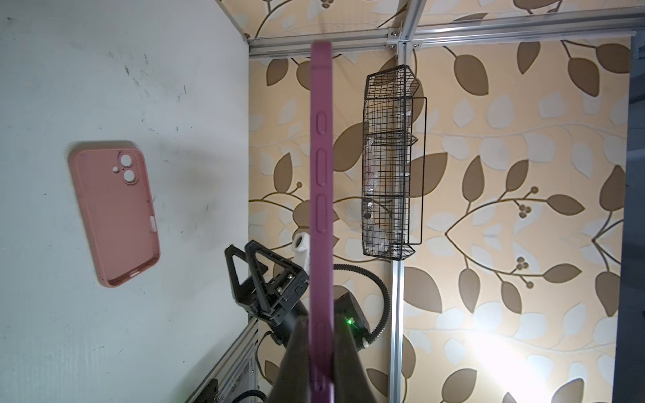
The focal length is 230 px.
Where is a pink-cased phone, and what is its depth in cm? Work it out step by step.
Location: (108, 171)
Endpoints: (102, 148), (135, 275)
Apparent size = sqrt((135 - 102)^2 + (275 - 148)^2) = 131 px
Physical size ≈ 15.3 cm
Distance = focal length * physical size / apparent size = 230 * 15.3 / 131 = 26.9 cm
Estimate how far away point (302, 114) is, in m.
0.65
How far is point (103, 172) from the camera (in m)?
0.26
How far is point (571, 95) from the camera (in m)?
0.55
